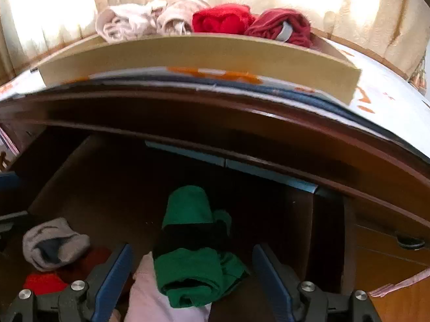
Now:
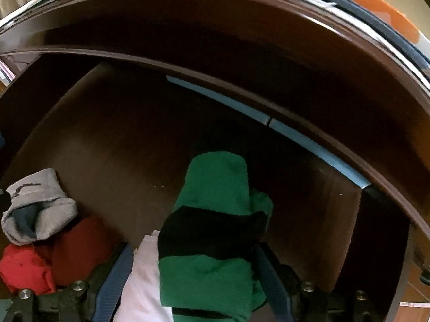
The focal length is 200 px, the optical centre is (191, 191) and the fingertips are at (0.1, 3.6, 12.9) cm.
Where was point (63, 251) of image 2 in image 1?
[82, 271]
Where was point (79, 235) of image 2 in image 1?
[94, 258]
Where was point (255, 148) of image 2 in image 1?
[215, 183]
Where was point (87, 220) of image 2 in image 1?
[99, 249]
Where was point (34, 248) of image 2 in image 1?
[56, 272]
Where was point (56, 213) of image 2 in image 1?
[73, 245]
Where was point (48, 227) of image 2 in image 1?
[69, 254]
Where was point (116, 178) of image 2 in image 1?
[117, 220]
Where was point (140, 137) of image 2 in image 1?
[131, 191]
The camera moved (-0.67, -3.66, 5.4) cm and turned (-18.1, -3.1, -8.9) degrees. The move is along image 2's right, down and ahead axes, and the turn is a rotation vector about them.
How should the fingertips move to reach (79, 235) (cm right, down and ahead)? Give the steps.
Match in image 1: (94, 258)
Lens distortion: too large to triangulate
Depth ≈ 14.2 cm
Right of the camera ≈ -9.1 cm
Down from the camera ≈ 3.6 cm
Offset = (right, down, depth) - fingertips = (-9.1, 3.6, 14.2) - (0.1, 3.6, 12.9) = (-9.2, 0.0, 1.3) cm
Between the fingers? no
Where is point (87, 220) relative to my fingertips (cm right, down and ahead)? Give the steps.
Match in image 1: (99, 249)
Lens distortion: too large to triangulate
Depth ≈ 14.8 cm
Right of the camera ≈ -8.6 cm
Down from the camera ≈ 2.4 cm
Offset = (right, down, depth) - fingertips = (-8.6, 2.4, 14.8) - (0.1, 3.6, 12.9) = (-8.7, -1.2, 1.9) cm
Between the fingers? no
